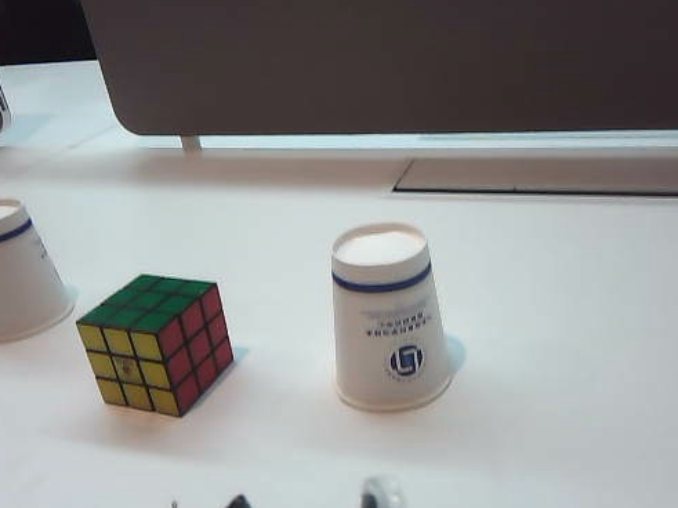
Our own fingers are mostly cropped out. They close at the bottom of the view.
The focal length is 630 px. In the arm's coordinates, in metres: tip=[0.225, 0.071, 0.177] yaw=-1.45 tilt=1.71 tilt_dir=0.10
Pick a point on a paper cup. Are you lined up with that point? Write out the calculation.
Paper cup: pixel (17, 296)
Going straight down, the gripper lands: below the image
Offset right in the image ≈ -0.257 m
Offset up in the image ≈ 0.323 m
Image right, in the arm's axes = (cos(yaw), sin(yaw)) = (cos(-1.45), sin(-1.45)) = (0.121, -0.993)
Image up, in the arm's axes = (-sin(yaw), cos(yaw)) = (0.993, 0.121)
Move = offset right × image right + offset up × image up = -0.257 × (0.121, -0.993) + 0.323 × (0.993, 0.121) = (0.290, 0.294) m
Goal = tip + move = (0.225, 0.071) + (0.290, 0.294) = (0.515, 0.365) m
Distance to move = √(0.290² + 0.294²) = 0.413 m
Lined up (within 0.02 m)? 0.413 ≥ 0.02, so no
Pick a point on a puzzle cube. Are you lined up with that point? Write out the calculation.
Puzzle cube: pixel (155, 340)
Going straight down, the gripper lands: below the image
Offset right in the image ≈ -0.118 m
Offset up in the image ≈ 0.218 m
Image right, in the arm's axes = (cos(yaw), sin(yaw)) = (cos(-1.45), sin(-1.45)) = (0.121, -0.993)
Image up, in the arm's axes = (-sin(yaw), cos(yaw)) = (0.993, 0.121)
Move = offset right × image right + offset up × image up = -0.118 × (0.121, -0.993) + 0.218 × (0.993, 0.121) = (0.202, 0.144) m
Goal = tip + move = (0.225, 0.071) + (0.202, 0.144) = (0.427, 0.215) m
Distance to move = √(0.202² + 0.144²) = 0.248 m
Lined up (within 0.02 m)? 0.248 ≥ 0.02, so no
